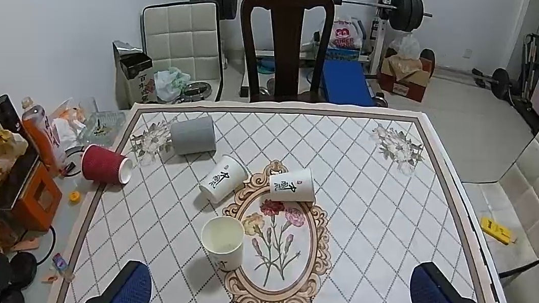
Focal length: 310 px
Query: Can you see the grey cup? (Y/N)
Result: Y
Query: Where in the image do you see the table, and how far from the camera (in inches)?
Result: (384, 287), 21.2 in
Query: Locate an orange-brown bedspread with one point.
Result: There isn't an orange-brown bedspread in this view.
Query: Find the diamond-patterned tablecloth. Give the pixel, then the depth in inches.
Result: (384, 195), 27.1 in
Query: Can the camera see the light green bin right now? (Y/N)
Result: N
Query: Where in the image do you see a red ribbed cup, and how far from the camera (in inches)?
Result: (106, 163), 25.3 in
